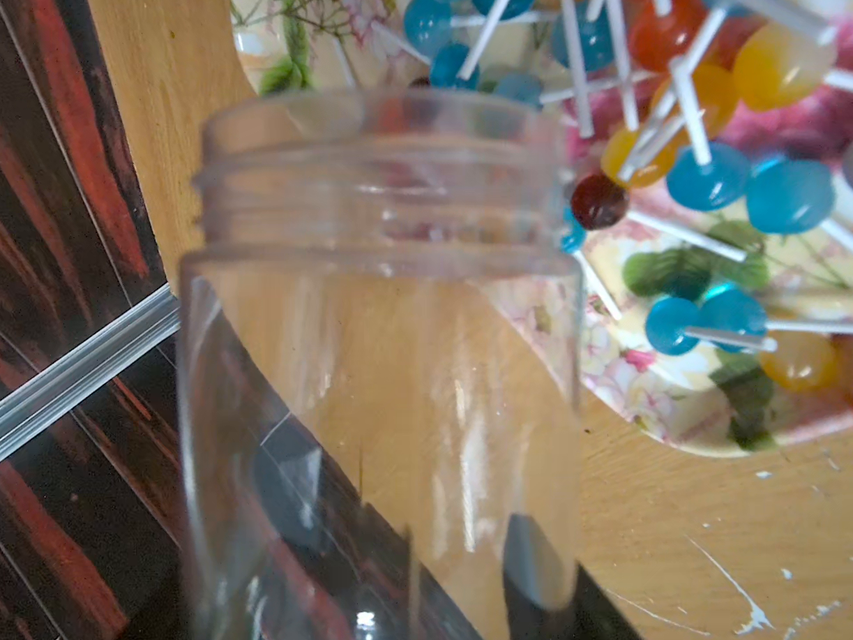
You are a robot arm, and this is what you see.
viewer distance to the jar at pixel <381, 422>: 2.2 inches.
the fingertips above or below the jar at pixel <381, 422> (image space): Below.
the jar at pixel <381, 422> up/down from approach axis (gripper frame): 1.9 inches up.
